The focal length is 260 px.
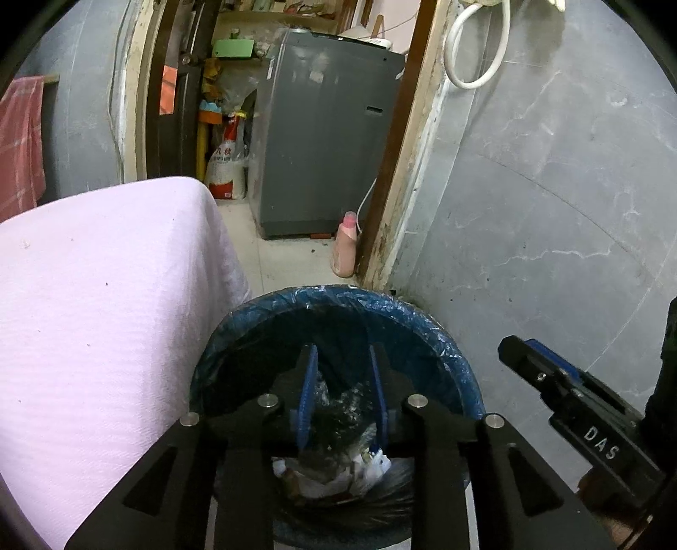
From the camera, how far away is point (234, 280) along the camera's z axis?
323 mm

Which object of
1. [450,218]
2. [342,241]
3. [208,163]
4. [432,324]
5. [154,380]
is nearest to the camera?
[154,380]

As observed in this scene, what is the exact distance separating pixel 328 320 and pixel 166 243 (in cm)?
21.2

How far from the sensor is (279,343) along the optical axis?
298mm

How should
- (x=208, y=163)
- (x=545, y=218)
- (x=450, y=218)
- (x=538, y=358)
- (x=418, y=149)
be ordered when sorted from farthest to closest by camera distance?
(x=208, y=163) > (x=450, y=218) > (x=418, y=149) > (x=545, y=218) > (x=538, y=358)

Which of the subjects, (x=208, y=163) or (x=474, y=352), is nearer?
(x=474, y=352)

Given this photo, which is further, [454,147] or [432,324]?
[454,147]

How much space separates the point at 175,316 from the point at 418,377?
271 millimetres

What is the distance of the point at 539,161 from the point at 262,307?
0.59 m

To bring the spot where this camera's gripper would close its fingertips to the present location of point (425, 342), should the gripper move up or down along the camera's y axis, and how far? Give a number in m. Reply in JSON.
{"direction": "down", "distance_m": 0.029}

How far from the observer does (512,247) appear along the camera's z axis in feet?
1.62

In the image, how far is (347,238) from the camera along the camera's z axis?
876mm

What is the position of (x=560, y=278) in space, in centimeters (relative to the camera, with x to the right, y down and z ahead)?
(43.9, -1.4, 37.8)

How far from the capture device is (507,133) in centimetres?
44.1

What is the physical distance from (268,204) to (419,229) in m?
0.58

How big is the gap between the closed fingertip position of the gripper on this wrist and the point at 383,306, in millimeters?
174

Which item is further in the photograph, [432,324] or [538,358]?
[432,324]

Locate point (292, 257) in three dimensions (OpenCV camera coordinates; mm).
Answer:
(-189, -112, 1009)

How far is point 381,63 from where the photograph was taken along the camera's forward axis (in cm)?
70.3

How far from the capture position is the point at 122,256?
0.11 m

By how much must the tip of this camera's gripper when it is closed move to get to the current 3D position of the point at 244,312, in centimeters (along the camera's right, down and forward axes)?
(-9.9, -0.7, 12.3)

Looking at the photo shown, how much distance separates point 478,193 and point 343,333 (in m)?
0.52

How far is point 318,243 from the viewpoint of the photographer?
1.11 m

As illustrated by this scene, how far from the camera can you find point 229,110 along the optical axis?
1.18m

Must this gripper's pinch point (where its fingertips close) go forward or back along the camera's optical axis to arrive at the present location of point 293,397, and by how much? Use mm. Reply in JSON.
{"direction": "back", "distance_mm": 52}

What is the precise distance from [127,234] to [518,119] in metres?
0.71

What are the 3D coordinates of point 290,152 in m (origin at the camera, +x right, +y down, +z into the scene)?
(-0.181, -0.481, 0.844)
